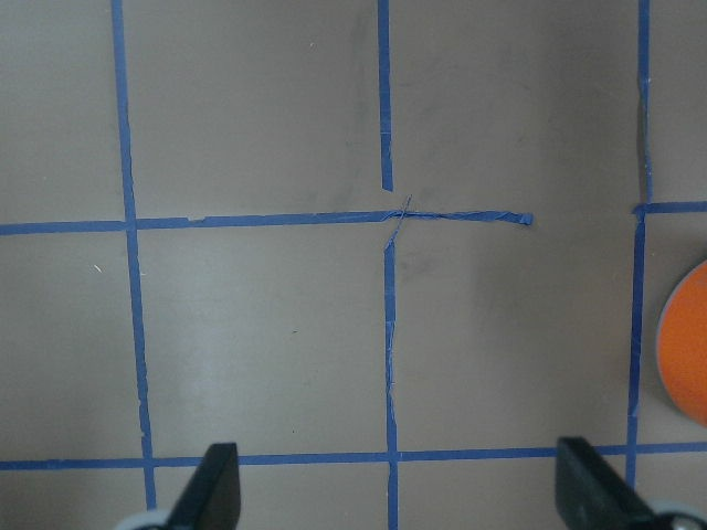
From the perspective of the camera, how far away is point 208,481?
0.122 metres

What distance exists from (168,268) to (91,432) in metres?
0.183

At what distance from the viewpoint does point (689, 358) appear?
1.542ft

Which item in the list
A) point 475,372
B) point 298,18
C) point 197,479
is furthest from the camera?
point 475,372

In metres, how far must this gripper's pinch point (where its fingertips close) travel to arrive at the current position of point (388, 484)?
0.383

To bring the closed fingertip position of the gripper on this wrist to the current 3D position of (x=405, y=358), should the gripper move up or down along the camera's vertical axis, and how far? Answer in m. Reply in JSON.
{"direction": "down", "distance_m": 0.031}

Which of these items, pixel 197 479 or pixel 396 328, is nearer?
pixel 197 479

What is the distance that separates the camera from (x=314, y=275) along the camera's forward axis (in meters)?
0.488

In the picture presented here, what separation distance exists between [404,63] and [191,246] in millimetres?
261

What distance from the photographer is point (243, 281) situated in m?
0.489

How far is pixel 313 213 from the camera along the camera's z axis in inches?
18.97

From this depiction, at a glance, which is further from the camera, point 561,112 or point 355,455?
point 355,455

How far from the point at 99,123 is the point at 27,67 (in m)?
0.083

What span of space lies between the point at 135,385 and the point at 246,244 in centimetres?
17.8

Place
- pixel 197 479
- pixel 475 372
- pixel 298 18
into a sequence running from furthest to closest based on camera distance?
pixel 475 372
pixel 298 18
pixel 197 479

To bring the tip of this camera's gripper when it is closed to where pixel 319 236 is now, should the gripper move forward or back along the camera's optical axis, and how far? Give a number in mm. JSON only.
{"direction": "forward", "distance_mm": 323}

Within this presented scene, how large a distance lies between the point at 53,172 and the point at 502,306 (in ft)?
1.448

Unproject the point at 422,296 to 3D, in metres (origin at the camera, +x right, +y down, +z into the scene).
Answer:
(0.064, 0.028, 0.489)

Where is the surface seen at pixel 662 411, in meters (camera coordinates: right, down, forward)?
(0.300, 0.141, 0.498)

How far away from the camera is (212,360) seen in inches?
19.57

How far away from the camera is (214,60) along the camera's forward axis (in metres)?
0.468

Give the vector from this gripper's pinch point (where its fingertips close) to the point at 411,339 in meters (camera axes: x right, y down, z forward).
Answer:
(0.042, 0.012, 0.333)

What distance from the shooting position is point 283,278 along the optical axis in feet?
1.602

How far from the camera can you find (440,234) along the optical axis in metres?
0.483

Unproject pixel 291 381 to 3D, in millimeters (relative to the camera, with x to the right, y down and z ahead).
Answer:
(-62, 112, 499)

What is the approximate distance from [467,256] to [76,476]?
0.443 m

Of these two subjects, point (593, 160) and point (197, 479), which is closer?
point (197, 479)
